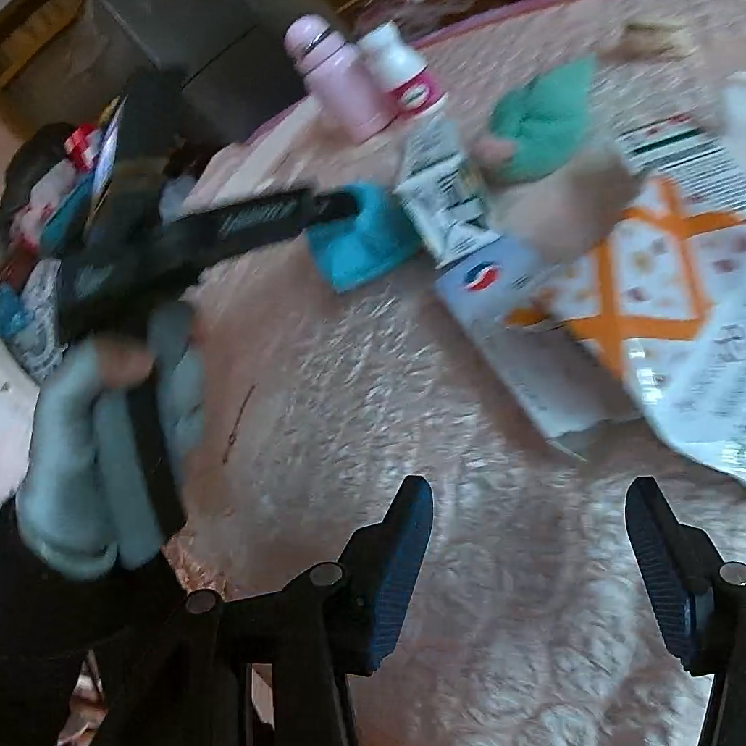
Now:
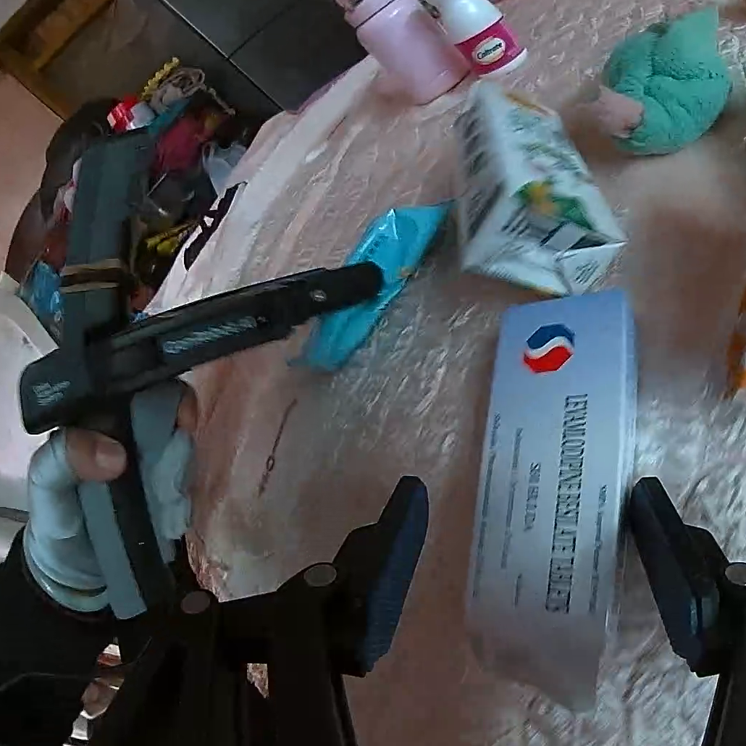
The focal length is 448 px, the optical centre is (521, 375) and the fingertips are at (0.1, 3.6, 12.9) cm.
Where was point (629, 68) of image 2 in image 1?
[509, 114]
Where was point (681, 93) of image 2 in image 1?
[548, 131]
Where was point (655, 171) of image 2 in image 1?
[526, 191]
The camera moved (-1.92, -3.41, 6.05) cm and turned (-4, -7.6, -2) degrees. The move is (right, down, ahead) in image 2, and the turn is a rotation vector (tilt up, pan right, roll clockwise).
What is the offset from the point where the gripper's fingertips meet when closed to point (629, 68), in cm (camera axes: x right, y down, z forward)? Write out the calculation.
Same point in image 1: (509, 114)
Lens distortion: too large to triangulate
Depth ≈ 15.2 cm
Right of the camera ≈ 4.6 cm
Down from the camera ≈ -13.0 cm
From the fingertips = (right, down, depth) − fingertips = (4.6, -13.0, 15.2) − (0.1, 3.6, 12.9) = (4.5, -16.6, 2.3) cm
Between the fingers? no
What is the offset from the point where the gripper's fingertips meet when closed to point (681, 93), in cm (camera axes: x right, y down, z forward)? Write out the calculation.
Same point in image 1: (548, 131)
Lens distortion: too large to triangulate
Depth ≈ 15.2 cm
Right of the camera ≈ 6.7 cm
Down from the camera ≈ -11.9 cm
From the fingertips = (right, down, depth) − fingertips = (6.7, -11.9, 15.2) − (0.1, 3.6, 12.9) = (6.6, -15.5, 2.3) cm
Between the fingers? no
